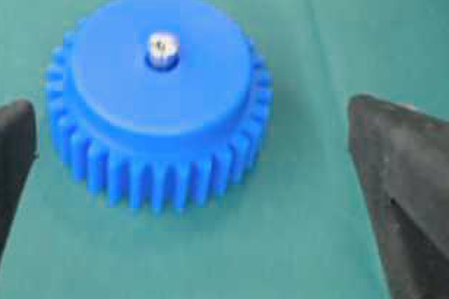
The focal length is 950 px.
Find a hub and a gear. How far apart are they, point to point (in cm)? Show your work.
Hub: at (161, 50), depth ≈ 36.4 cm
Gear: at (158, 101), depth ≈ 35.6 cm
Offset across the image ≈ 1.9 cm
Depth offset = 36.4 − 35.6 = 0.8 cm
Straight-line distance = √(offset across the image² + depth offset²) = √(1.9² + 0.8²) = 2.1 cm
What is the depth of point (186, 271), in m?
0.358
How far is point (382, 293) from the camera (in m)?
0.358
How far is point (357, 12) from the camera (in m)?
0.442
